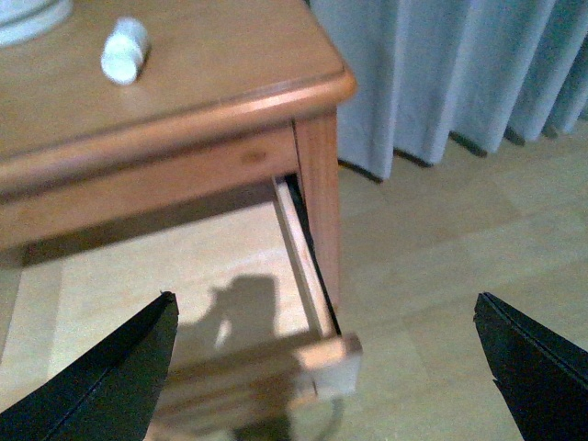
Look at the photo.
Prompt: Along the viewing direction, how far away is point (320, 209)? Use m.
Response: 0.407

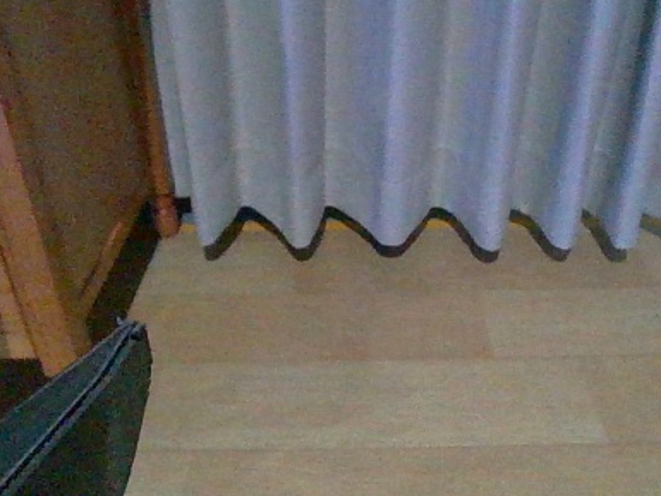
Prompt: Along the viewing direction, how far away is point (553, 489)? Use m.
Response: 0.705

